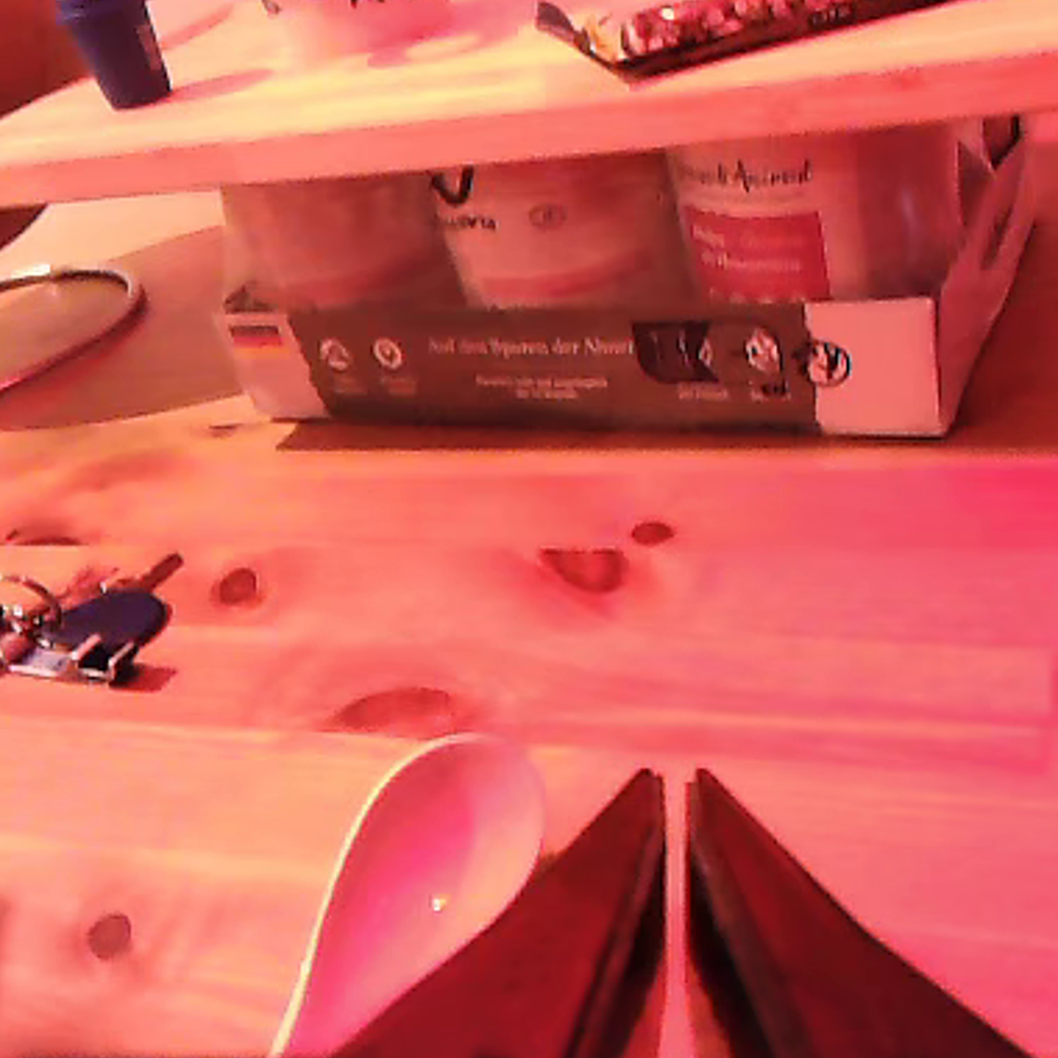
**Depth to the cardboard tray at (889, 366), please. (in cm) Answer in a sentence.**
Measured from the camera, the cardboard tray at (889, 366) is 44.6 cm away.

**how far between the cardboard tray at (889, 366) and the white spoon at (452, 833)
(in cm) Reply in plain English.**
Straight-line distance, the cardboard tray at (889, 366) to the white spoon at (452, 833): 23.0 cm.

